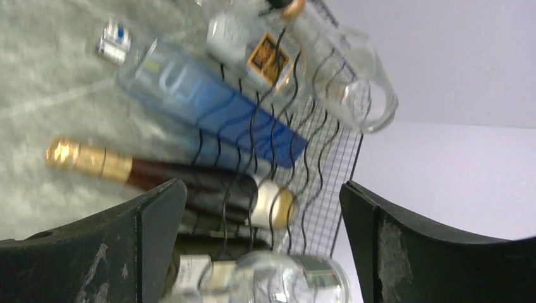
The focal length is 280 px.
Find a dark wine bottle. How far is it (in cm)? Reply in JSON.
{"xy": [109, 164], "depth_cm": 25.1}
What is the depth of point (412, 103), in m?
0.612
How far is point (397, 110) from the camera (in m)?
0.651
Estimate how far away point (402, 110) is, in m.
0.643
